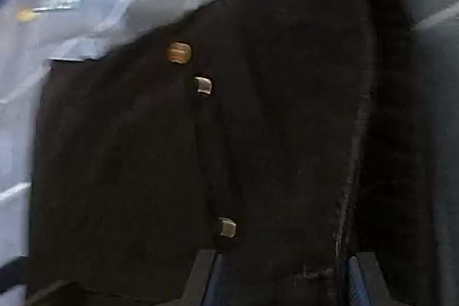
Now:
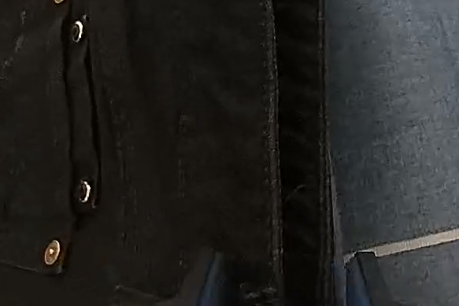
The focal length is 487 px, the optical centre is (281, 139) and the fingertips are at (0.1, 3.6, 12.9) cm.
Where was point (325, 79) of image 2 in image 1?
[435, 151]
